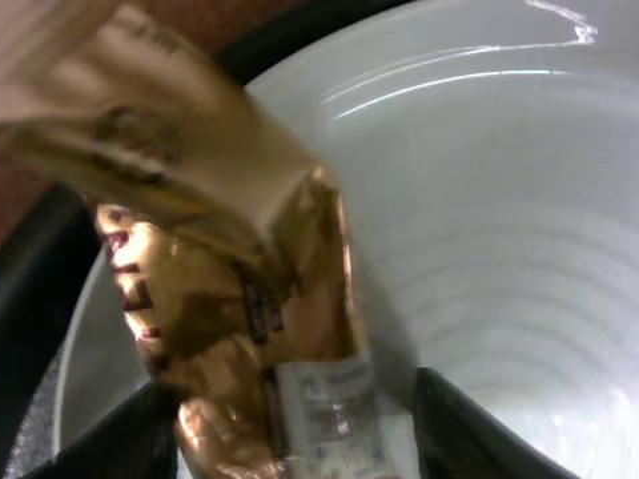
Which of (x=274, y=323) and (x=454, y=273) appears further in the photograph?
(x=454, y=273)

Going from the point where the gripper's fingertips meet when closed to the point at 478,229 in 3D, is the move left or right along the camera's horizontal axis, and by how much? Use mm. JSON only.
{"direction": "right", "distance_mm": 40}

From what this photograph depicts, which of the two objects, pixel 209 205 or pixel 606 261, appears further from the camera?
pixel 606 261

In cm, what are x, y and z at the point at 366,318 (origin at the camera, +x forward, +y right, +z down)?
(10.3, 1.1, 1.9)

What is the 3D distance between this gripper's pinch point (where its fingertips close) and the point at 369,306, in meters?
0.026

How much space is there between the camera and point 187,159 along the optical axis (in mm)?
73

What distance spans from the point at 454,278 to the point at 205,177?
60mm

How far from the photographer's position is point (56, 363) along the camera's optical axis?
0.109 m

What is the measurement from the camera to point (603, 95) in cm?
9.1

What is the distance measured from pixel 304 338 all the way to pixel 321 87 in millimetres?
51

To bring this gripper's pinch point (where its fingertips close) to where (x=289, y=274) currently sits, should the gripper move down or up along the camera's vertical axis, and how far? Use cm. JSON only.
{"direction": "up", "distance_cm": 2.8}

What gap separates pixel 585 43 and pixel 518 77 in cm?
1.4

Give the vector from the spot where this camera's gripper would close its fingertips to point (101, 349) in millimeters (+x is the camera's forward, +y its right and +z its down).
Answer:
(9, -49, -7)

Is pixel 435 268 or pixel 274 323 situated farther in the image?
pixel 435 268

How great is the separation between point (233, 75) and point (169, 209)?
0.032 metres

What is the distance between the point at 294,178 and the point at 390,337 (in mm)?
47

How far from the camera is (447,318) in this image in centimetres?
10.3

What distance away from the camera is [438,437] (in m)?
0.079

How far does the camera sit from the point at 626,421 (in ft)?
0.348

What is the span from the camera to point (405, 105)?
9.3 centimetres

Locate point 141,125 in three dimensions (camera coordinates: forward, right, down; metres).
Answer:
(0.072, -0.030, -0.019)

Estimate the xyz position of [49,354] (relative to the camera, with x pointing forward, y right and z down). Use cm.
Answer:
(10.6, -6.9, 2.9)

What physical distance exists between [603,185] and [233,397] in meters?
0.087

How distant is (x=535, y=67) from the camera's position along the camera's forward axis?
0.091 meters

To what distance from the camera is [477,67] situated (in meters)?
0.092
